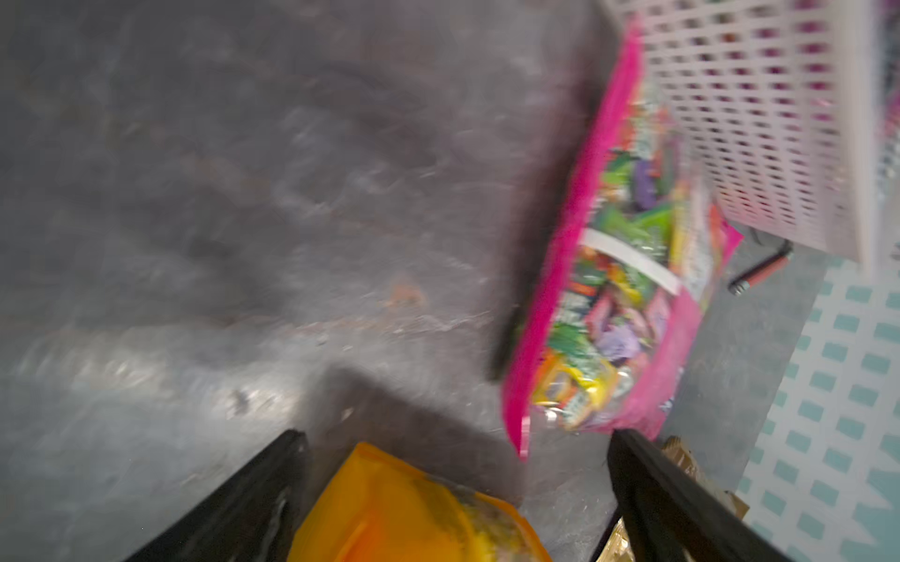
Rotating the image by a full turn, which half holds the white basket at (767, 73), right or left?
Answer:
right
Scanning this image right to left, as in Arabic, would you reach the white basket at (767, 73) after or before the centre?
Answer:
before
If the camera pans right, will the magenta bag at (645, 242) drift toward the middle of the frame?
Answer:
yes
